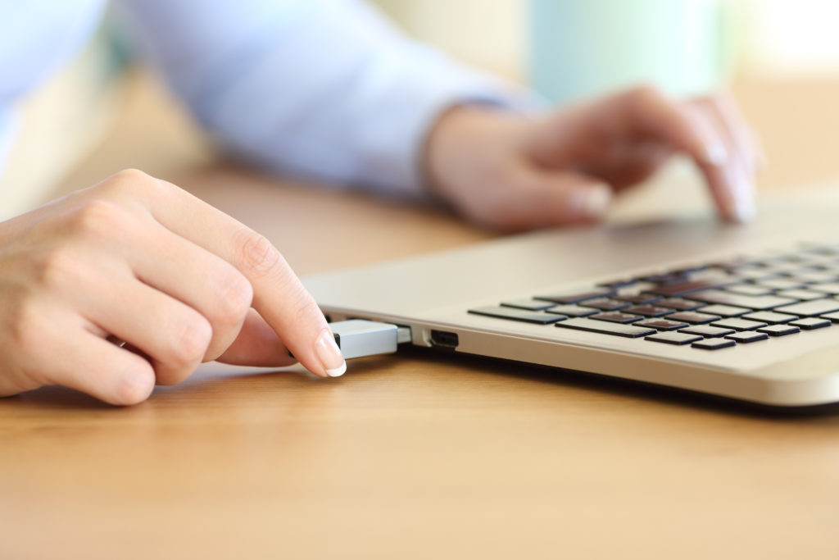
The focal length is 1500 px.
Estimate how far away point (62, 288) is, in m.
0.396
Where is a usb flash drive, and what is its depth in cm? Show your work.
Position in the image: (369, 338)
Edges: (335, 337), (410, 338)
Apparent size = √((410 − 335)² + (338 − 337)²) = 75 px
True size ≈ 2.2 cm
Depth = focal length × true size ÷ apparent size = 1500 × 2.2 ÷ 75 = 44.0 cm
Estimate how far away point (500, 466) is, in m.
0.370
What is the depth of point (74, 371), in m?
0.398
